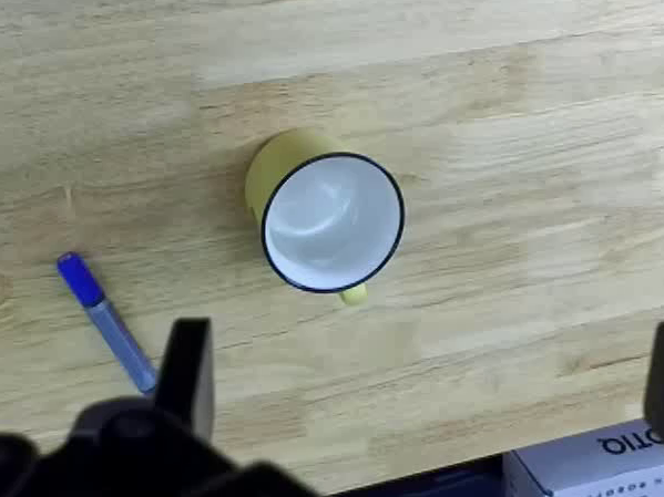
How far is pixel (96, 373) from where the picture was taken?
[1] 0.608 meters
[2] 0.413 meters
[3] 1.317 meters
[4] 0.895 meters
1
Pixel (224, 327) is how far from the camera?
[1] 0.625 meters
[2] 0.339 meters
1
Going by depth from the camera, is pixel (599, 444) the nearer one relative to pixel (143, 278)?
[1] No
[2] Yes
1
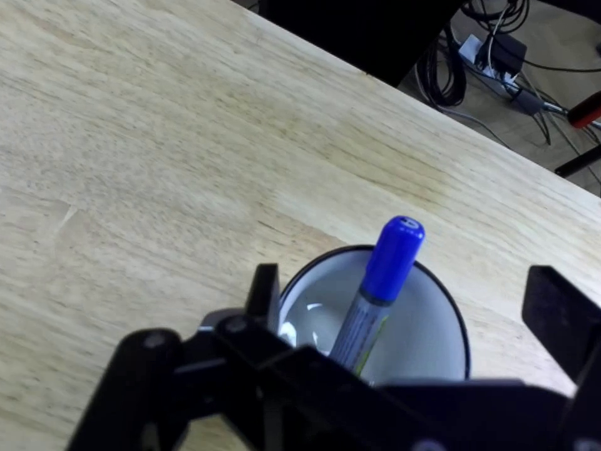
How far is pixel (596, 83) from where the picture was taken?
[1] 0.545 meters
[2] 1.518 meters
[3] 0.766 meters
[4] 1.079 meters
2
Pixel (271, 45) is how far from the camera?
[1] 0.338 meters
[2] 0.522 meters
1
Going by depth from the camera, is pixel (474, 207) the nearer one relative to pixel (503, 21)?
[1] Yes
[2] No
1
